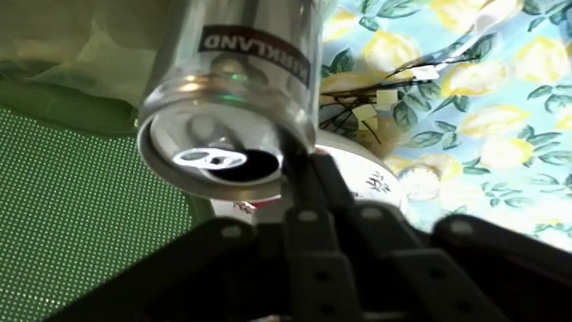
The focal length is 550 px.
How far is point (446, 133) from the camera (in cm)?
75.6
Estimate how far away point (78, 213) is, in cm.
35.9
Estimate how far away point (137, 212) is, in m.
0.373
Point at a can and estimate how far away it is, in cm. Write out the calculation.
Location: (247, 1)
Endpoints: (172, 9), (320, 34)
Size in the image = √((320 − 172)² + (34 − 9)²) = 150 px
Physical size ≈ 5.0 cm
Distance = focal length × physical size ÷ size in the image = 550 × 5.0 ÷ 150 = 18.3 cm
